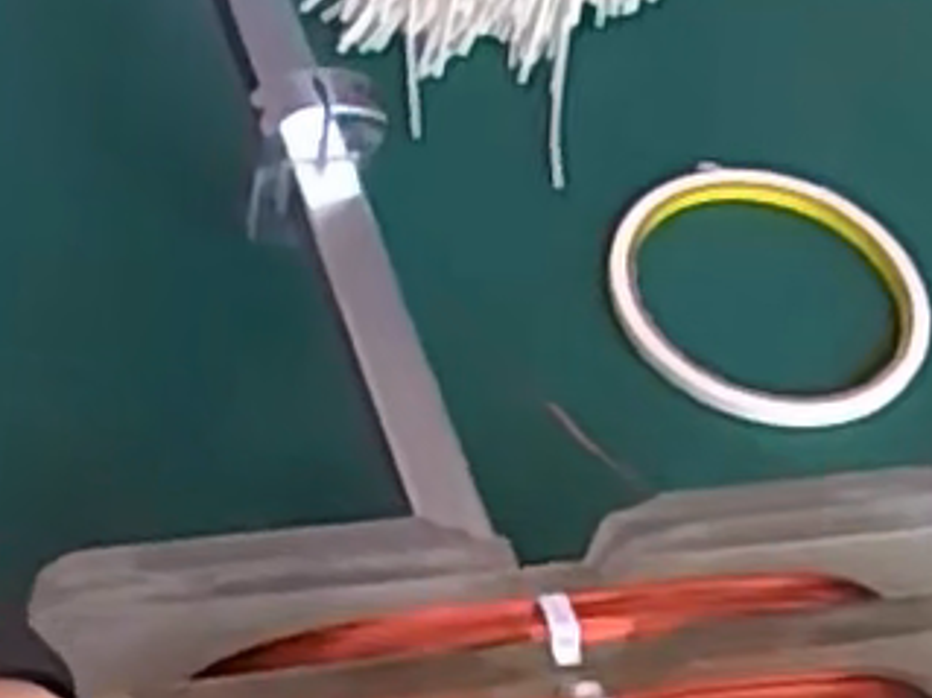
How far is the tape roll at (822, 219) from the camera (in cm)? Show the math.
Edges: (605, 295), (931, 295)
Physical size ≈ 9.1 cm
Size in pixels = 931 − 605 = 326 px
Focal length ≈ 1790 px
Distance from the camera = focal length × physical size / size in pixels = 1790 × 9.1 / 326 = 50.0 cm
